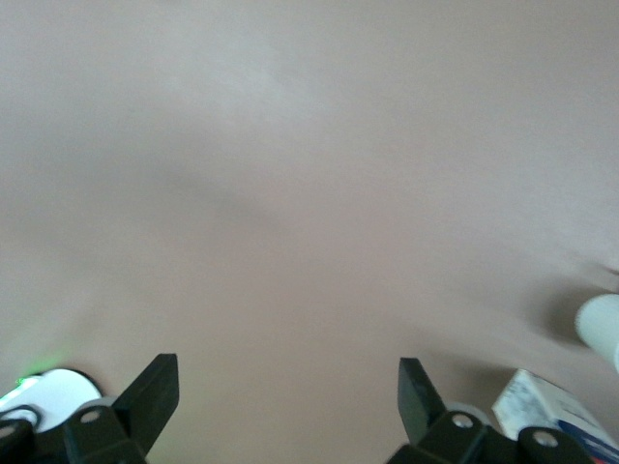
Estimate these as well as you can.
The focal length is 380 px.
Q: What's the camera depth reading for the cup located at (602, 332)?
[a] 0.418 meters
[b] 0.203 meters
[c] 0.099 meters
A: a
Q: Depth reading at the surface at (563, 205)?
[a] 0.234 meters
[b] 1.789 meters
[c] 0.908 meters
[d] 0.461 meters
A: d
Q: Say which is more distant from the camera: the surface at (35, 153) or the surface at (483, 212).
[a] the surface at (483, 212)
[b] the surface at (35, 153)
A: b
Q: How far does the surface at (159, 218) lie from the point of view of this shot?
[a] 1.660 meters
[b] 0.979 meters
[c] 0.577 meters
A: c
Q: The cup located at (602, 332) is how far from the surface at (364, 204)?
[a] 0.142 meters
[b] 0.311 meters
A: b
